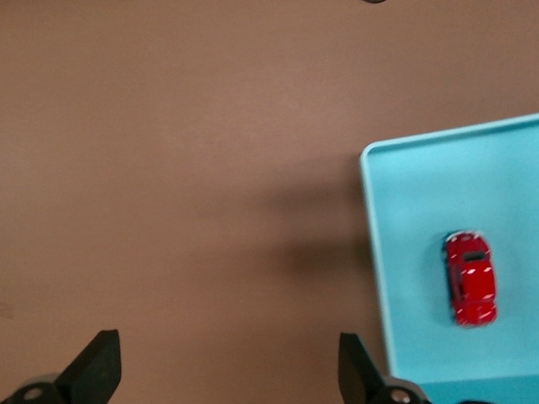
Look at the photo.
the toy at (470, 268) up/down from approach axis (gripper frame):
down by 0.03 metres
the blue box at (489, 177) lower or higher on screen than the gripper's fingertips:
higher
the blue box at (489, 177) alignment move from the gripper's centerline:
right by 0.28 metres and up by 0.06 metres
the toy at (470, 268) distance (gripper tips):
0.34 metres
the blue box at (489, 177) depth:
0.42 metres
